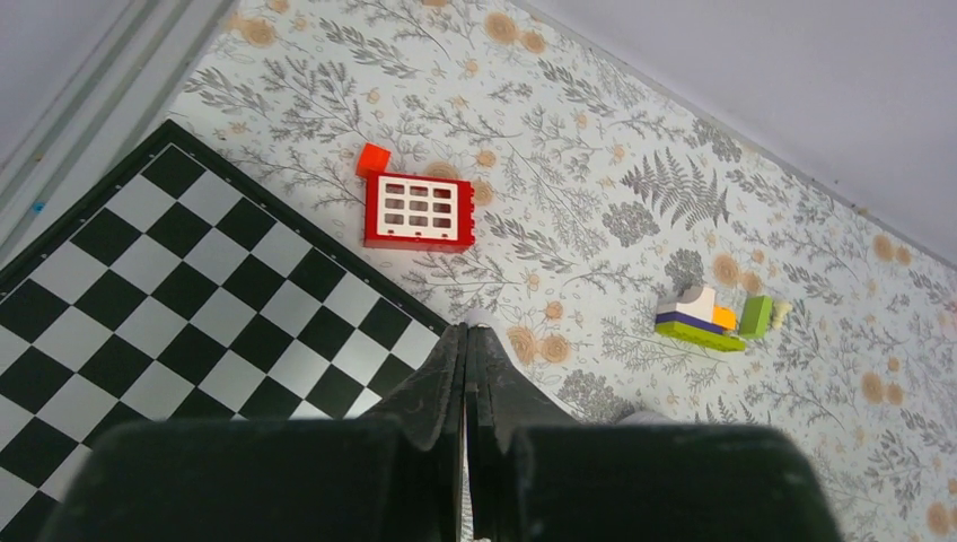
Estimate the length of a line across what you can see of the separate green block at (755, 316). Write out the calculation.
Actual size ≈ 5.5 cm
Edge pixels: (750, 339), (761, 295)
Size in pixels = √((761 − 750)² + (339 − 295)²) = 45 px
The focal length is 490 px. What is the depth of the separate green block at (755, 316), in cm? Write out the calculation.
Depth = focal length × actual size / size in pixels = 490 × 5.5 / 45 = 59.9 cm
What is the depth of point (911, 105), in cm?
52.0
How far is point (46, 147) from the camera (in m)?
0.39
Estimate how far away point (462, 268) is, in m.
0.48
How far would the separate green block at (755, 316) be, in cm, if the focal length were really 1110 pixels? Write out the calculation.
Depth = focal length × actual size / size in pixels = 1110 × 5.5 / 45 = 135.7 cm
